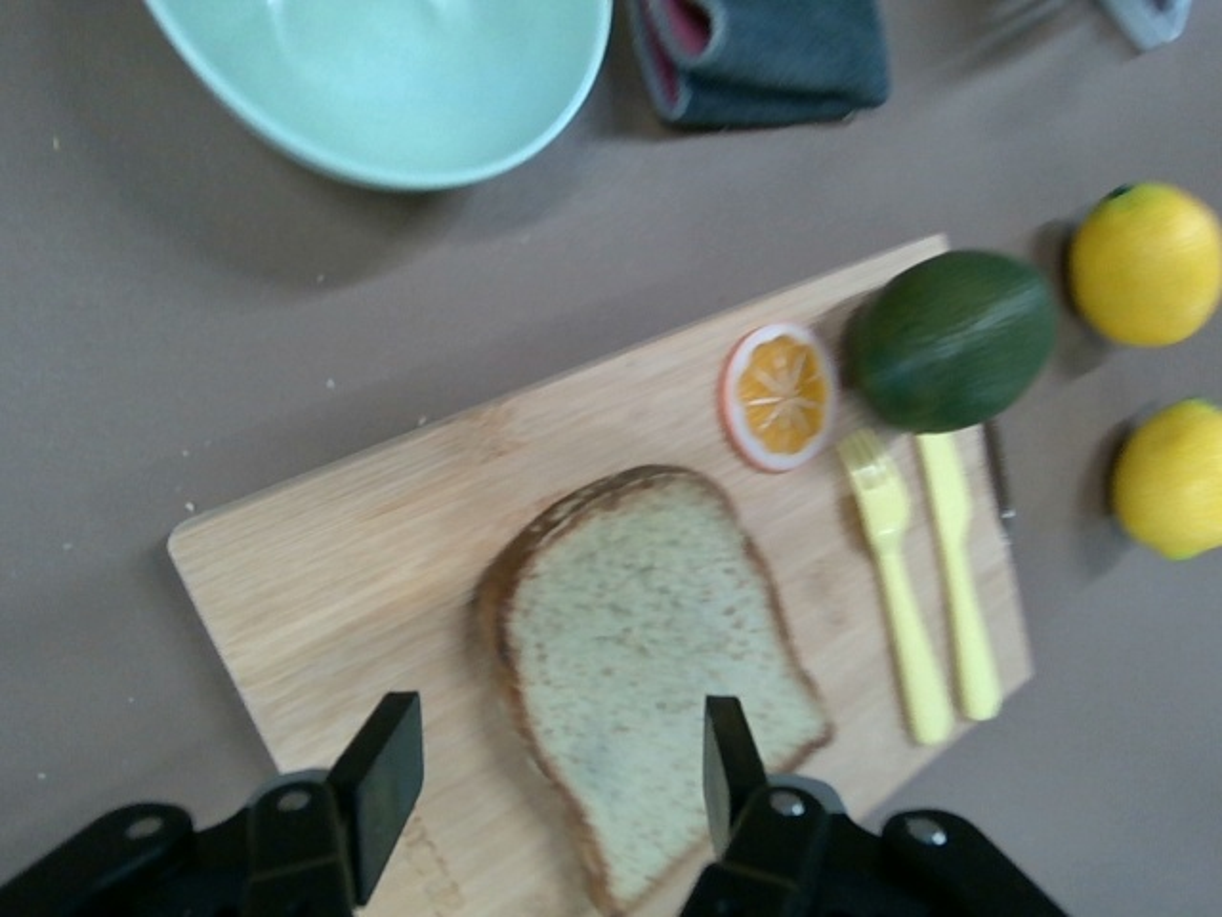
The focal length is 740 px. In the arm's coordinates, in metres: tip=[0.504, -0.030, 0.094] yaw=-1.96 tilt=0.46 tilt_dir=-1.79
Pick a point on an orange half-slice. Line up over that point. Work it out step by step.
Orange half-slice: at (781, 396)
Where the gripper would land: (460, 633)
Gap right in the image ≈ 0.129 m
Gap up in the image ≈ 0.079 m
Image right, in the arm's axes = (cos(yaw), sin(yaw)) = (cos(-1.96), sin(-1.96)) = (-0.379, -0.925)
Image up, in the arm's axes = (-sin(yaw), cos(yaw)) = (0.925, -0.379)
Move = gap right × image right + gap up × image up = 0.129 × (-0.379, -0.925) + 0.079 × (0.925, -0.379) = (0.024, -0.149) m
Goal = tip + move = (0.504, -0.030) + (0.024, -0.149) = (0.528, -0.179) m
Length of the move = √(0.024² + (-0.149)²) = 0.151 m
Lined up already (within 0.02 m)? 0.151 ≥ 0.02, so no
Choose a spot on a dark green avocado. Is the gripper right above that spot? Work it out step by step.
Dark green avocado: at (953, 342)
Where the gripper would land: (460, 633)
Gap right in the image ≈ 0.167 m
Gap up in the image ≈ 0.096 m
Image right, in the arm's axes = (cos(yaw), sin(yaw)) = (cos(-1.96), sin(-1.96)) = (-0.379, -0.925)
Image up, in the arm's axes = (-sin(yaw), cos(yaw)) = (0.925, -0.379)
Move = gap right × image right + gap up × image up = 0.167 × (-0.379, -0.925) + 0.096 × (0.925, -0.379) = (0.026, -0.191) m
Goal = tip + move = (0.504, -0.030) + (0.026, -0.191) = (0.530, -0.221) m
Length of the move = √(0.026² + (-0.191)²) = 0.193 m
Lined up (within 0.02 m)? 0.193 ≥ 0.02, so no
